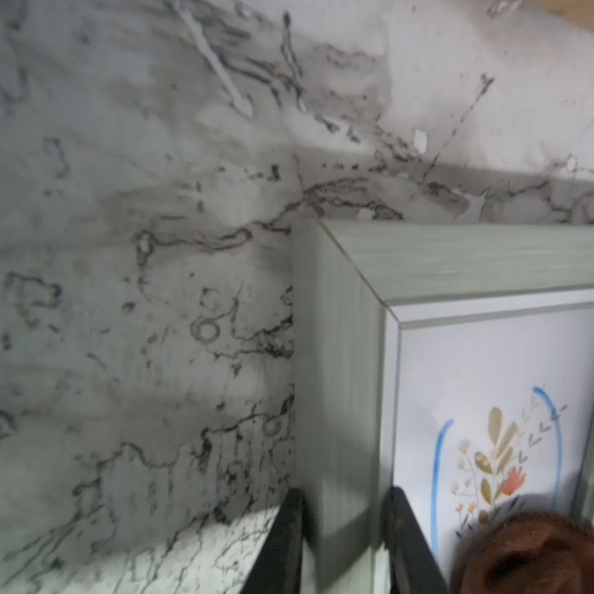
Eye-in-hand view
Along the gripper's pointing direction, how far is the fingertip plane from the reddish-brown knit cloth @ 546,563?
0.5 cm.
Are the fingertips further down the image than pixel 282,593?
No.
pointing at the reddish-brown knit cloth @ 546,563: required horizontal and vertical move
Right 7.3 cm / down 3.8 cm.
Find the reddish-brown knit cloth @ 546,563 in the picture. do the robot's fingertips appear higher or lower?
Higher.
